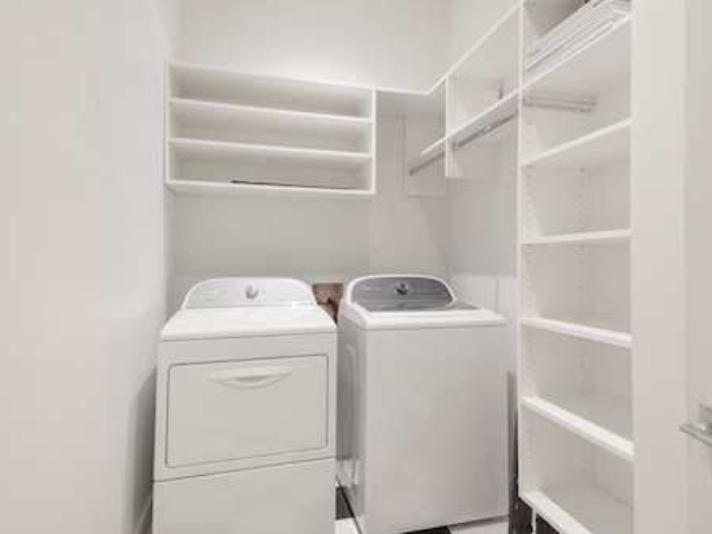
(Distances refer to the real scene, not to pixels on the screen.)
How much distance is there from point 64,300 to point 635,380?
4.52ft

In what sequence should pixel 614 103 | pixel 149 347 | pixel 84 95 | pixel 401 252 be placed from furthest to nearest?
pixel 401 252 → pixel 149 347 → pixel 614 103 → pixel 84 95

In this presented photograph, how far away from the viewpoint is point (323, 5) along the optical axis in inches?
105

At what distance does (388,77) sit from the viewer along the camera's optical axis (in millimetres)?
2749

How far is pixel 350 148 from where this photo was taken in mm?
2701

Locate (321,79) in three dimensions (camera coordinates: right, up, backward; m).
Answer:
(-0.21, 1.17, -2.64)

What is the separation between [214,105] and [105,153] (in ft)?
3.32

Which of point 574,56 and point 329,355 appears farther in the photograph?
point 329,355

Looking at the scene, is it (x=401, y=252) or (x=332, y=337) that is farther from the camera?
(x=401, y=252)

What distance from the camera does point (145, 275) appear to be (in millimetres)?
1761

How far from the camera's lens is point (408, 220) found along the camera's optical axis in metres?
2.79

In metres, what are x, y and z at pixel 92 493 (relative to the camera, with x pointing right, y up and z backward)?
(-0.74, -0.64, -1.21)

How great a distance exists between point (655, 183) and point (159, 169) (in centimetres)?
195

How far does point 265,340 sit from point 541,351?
3.49 ft

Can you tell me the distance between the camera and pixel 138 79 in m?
1.63

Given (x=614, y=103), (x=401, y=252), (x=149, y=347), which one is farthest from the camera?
(x=401, y=252)

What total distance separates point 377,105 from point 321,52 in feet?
1.65

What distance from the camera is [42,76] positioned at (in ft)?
3.06

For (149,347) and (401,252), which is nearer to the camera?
(149,347)

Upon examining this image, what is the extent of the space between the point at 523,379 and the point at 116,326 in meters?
1.42

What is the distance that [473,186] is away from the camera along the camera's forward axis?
8.06ft

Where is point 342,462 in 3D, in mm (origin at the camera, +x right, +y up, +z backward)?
(-65, -1026, -2164)

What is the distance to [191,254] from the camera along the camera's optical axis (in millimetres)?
2501
